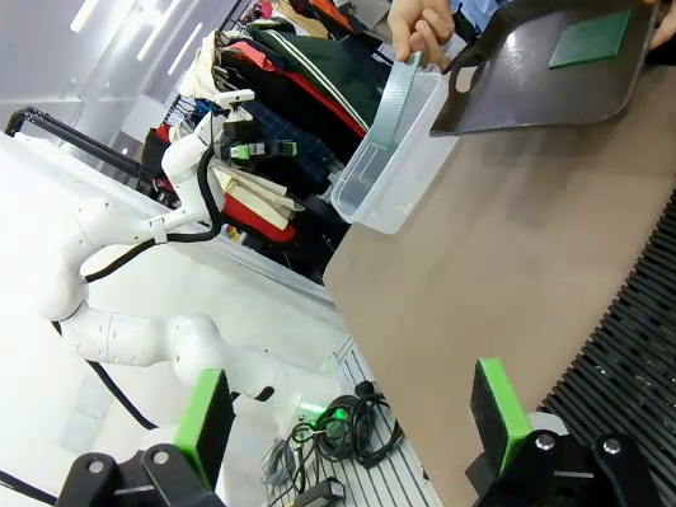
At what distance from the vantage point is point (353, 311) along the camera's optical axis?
88.4cm

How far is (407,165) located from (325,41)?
1.326 metres

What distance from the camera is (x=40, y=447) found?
81.84 inches

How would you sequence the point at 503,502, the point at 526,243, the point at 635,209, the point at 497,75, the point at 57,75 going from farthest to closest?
the point at 57,75 → the point at 497,75 → the point at 526,243 → the point at 635,209 → the point at 503,502

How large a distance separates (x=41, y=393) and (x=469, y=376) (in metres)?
2.330

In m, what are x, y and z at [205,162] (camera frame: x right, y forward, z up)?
(-0.263, 0.870, 0.180)

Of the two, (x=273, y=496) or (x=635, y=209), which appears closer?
(x=635, y=209)

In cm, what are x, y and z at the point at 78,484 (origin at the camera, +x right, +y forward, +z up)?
(-5.9, 8.3, -5.3)

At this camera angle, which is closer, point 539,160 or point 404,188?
point 539,160

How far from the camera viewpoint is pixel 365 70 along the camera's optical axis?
190.7cm

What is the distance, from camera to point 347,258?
103.8cm

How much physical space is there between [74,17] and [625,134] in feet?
11.145

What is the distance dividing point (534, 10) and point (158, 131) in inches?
69.33

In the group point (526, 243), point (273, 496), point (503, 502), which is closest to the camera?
point (503, 502)

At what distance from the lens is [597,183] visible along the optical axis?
48.6 cm

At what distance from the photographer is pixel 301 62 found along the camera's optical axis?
178.0 cm

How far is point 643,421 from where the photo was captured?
29.7 cm

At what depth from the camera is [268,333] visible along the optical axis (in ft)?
6.945

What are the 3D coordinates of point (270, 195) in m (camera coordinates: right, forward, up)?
(-0.310, 2.063, 0.266)

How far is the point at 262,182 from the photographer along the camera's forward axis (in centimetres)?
204.5

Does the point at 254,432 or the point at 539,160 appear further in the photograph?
the point at 254,432

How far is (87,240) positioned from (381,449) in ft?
2.271

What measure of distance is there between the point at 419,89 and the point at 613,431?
789 millimetres
